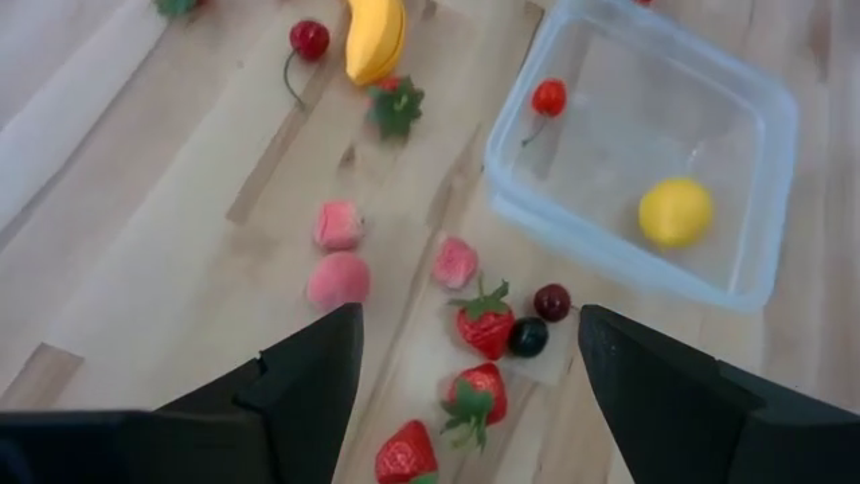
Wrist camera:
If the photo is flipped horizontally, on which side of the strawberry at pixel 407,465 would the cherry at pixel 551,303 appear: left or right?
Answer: Left.
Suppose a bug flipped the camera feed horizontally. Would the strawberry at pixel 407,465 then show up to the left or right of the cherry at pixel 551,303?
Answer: Right.
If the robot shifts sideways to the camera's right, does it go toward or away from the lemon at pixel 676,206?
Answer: Toward.
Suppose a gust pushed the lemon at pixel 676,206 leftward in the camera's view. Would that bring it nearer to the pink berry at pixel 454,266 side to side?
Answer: Yes.
